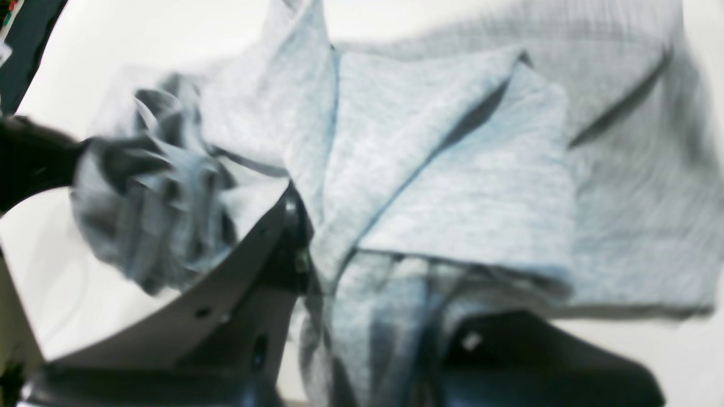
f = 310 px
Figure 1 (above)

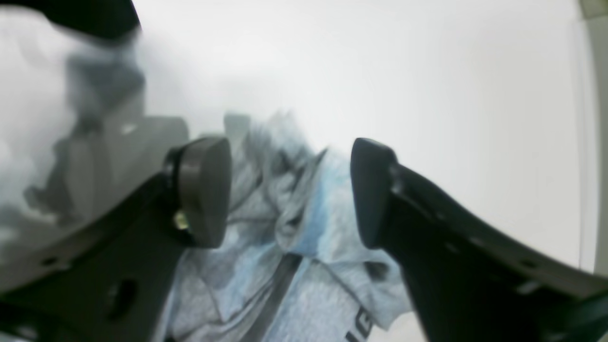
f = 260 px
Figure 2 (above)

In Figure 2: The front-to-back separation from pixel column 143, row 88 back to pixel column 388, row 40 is 0.06 m.
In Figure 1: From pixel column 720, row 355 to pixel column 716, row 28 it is 0.16 m.
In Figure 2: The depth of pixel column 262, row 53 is 0.21 m.
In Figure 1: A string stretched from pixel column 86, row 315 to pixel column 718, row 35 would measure 0.52 m.
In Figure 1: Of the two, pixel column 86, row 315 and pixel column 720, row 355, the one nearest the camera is pixel column 720, row 355.
